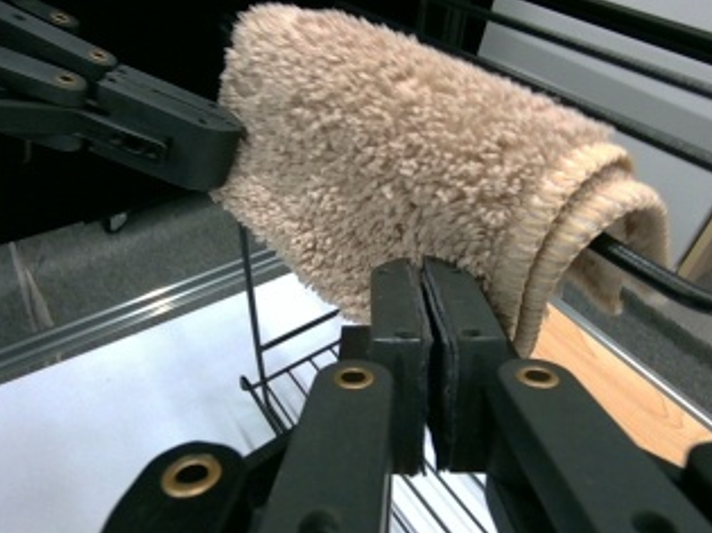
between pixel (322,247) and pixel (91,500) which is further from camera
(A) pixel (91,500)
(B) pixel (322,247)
A
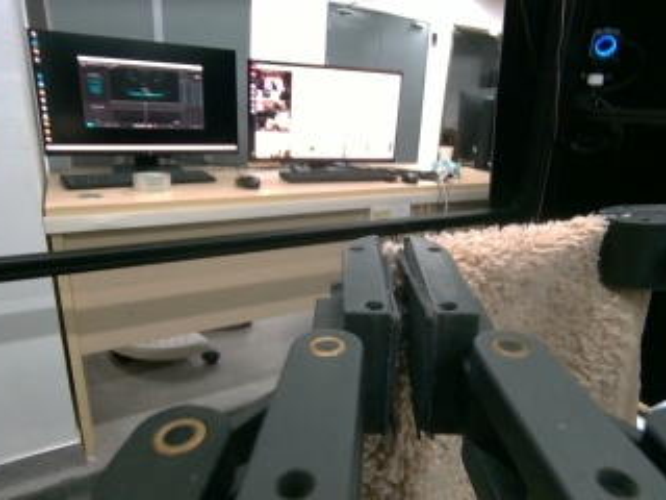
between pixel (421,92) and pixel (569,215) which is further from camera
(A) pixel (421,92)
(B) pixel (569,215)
A
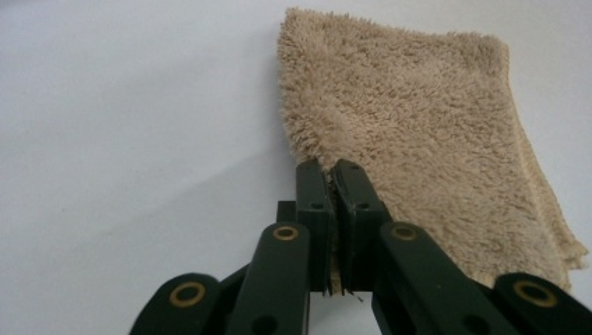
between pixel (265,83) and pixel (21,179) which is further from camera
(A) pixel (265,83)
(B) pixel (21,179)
A
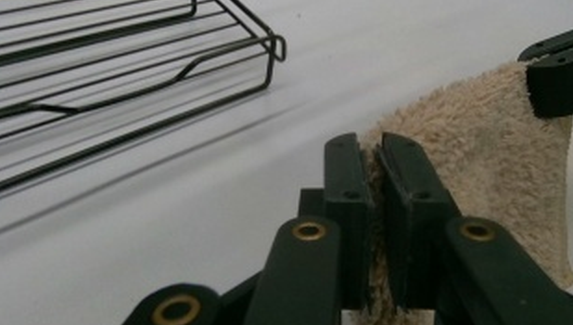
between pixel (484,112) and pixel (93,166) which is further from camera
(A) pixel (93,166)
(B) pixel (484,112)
A
